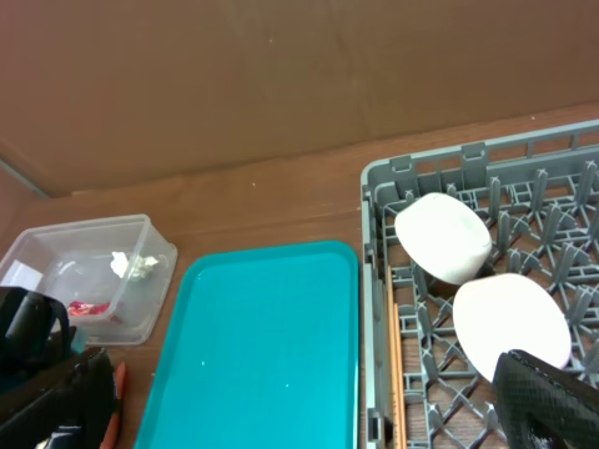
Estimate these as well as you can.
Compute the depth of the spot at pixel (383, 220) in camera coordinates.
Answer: ~58.7 cm
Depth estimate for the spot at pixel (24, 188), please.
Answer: ~107.6 cm
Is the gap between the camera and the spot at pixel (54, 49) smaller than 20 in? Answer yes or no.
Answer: no
